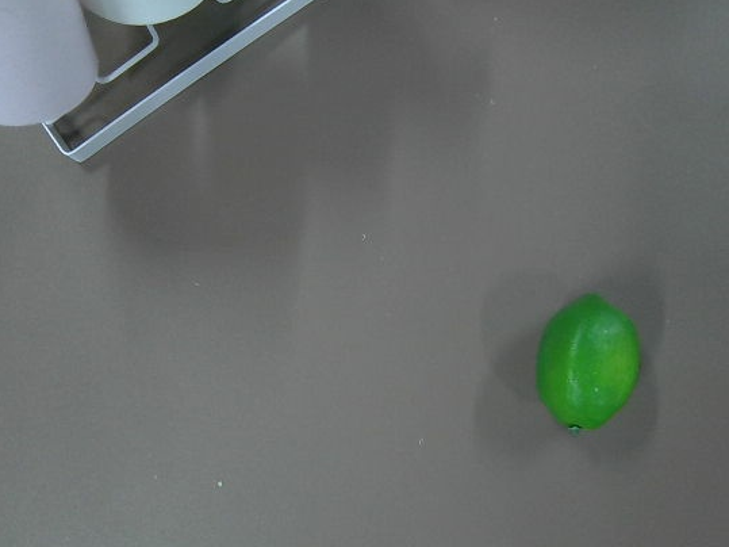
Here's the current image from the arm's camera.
Question: Does the green lemon stretch wider than 3 centimetres?
Answer: Yes.

Question: What's the camera depth reading for the green lemon?
Answer: About 32.6 centimetres.

